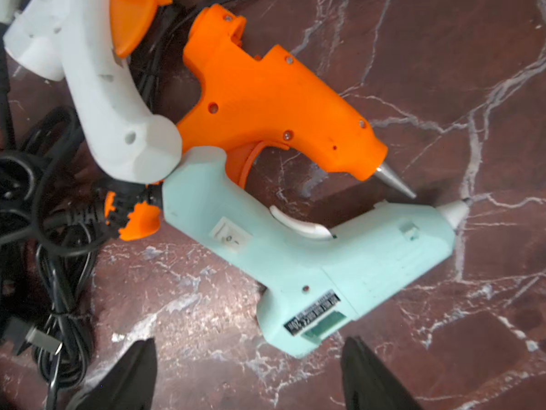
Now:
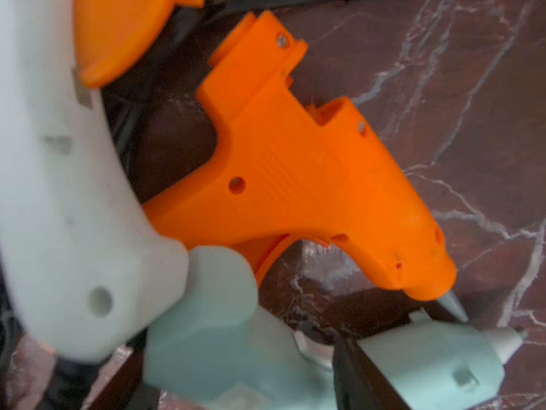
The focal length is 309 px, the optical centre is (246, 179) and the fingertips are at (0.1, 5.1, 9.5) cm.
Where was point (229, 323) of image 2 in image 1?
[207, 172]
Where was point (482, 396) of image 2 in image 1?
[436, 250]
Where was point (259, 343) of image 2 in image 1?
[232, 195]
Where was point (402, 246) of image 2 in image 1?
[333, 132]
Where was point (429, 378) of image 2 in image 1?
[380, 235]
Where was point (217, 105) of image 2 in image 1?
[193, 61]
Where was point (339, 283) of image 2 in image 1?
[314, 190]
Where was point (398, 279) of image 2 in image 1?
[336, 158]
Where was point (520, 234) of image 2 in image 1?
[453, 127]
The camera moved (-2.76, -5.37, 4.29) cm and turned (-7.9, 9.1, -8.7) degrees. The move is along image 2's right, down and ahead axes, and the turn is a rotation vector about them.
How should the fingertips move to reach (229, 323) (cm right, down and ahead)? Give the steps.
In image 1: (207, 172)
Lens distortion: small
Without the rotation = (207, 172) rotated by (7.9, -9.1, 8.7) degrees = (160, 118)
Shift in y = 118 - 323 = -205 px
Pixels from centre = 118 - 179 = -61 px
Depth = (focal length · move down - pixels from centre · move ahead) / shift = (309 · (-5.37) - (-61) · 4.29) / (-205) = (-1659.33 - (-261.69)) / (-205) = -1397.64 / (-205) = 6.8 cm
Right of the camera ≈ -0.4 cm
Down from the camera ≈ 3.0 cm
From the fingertips = (right, down, depth) - fingertips = (-0.4, 3.0, 6.8) - (0.1, 5.1, 9.5) = (-0.5, -2.1, -2.7) cm
If I closed now, would that point be between the fingertips? no
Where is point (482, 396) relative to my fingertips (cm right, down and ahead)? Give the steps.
In image 1: (436, 250)
Lens distortion: small
Without the rotation = (436, 250) rotated by (7.9, -9.1, 8.7) degrees = (362, 224)
Shift in y = 224 - 396 = -172 px
Pixels from centre = 224 - 179 = 45 px
Depth = (focal length · move down - pixels from centre · move ahead) / shift = (309 · (-5.37) - 45 · 4.29) / (-172) = (-1659.33 - 193.05) / (-172) = -1852.38 / (-172) = 10.8 cm
Right of the camera ≈ 8.3 cm
Down from the camera ≈ 7.1 cm
From the fingertips = (right, down, depth) - fingertips = (8.3, 7.1, 10.8) - (0.1, 5.1, 9.5) = (8.2, 2.0, 1.3) cm
If I closed now, would that point be between the fingertips? no
